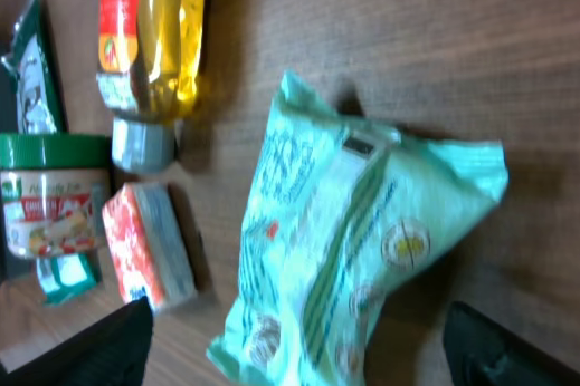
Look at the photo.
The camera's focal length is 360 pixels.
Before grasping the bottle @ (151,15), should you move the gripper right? No
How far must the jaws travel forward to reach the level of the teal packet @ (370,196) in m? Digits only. 0.016
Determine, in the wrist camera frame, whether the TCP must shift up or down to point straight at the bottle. up
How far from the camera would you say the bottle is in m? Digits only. 0.159
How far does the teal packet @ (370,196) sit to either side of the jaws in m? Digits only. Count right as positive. 0.019
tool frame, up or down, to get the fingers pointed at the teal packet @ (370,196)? up
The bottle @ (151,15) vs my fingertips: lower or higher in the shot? Higher
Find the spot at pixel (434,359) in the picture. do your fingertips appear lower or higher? Higher
